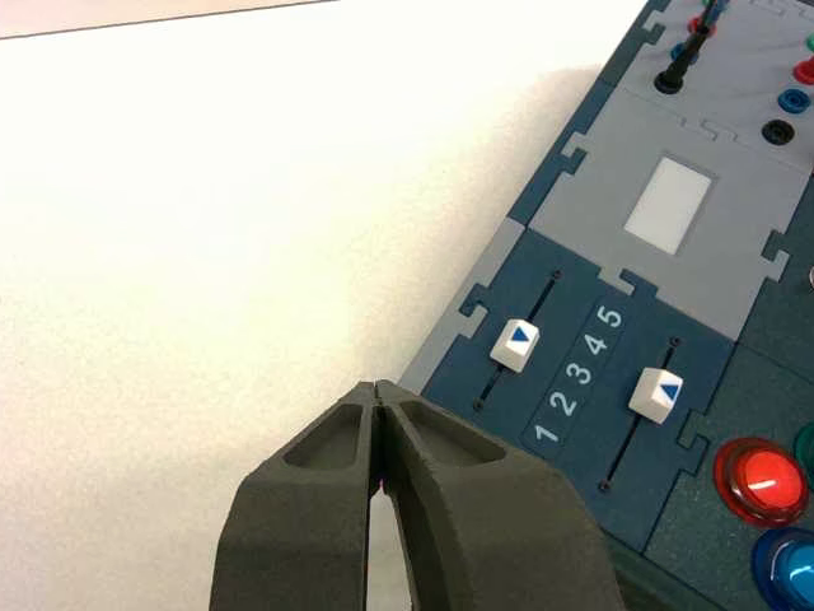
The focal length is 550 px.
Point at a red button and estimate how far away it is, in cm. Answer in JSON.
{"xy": [758, 474], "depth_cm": 20.0}
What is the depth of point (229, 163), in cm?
36.6
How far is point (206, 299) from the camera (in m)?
0.330
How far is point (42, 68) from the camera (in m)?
0.400
